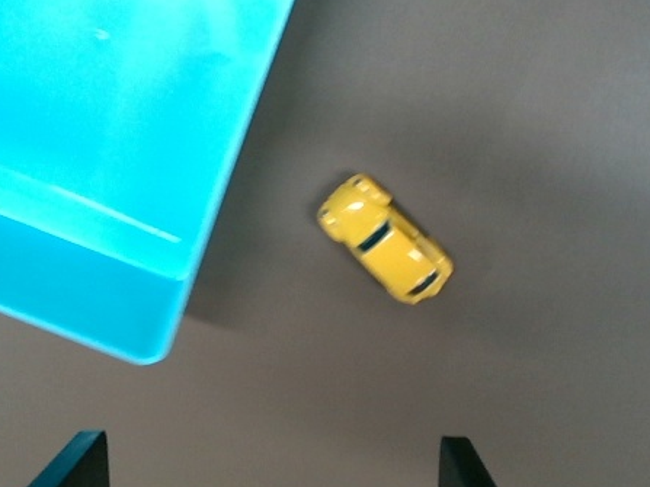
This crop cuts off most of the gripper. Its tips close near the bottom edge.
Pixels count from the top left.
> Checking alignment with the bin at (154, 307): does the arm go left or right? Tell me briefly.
Confirmed: left.
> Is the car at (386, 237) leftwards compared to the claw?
No
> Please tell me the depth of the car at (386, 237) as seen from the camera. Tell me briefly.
15.4 inches from the camera.
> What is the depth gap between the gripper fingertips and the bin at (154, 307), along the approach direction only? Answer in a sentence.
I'd say 9.0 inches.
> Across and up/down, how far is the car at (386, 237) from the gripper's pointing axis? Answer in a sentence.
Shift 2.5 inches to the right and 2.1 inches up.
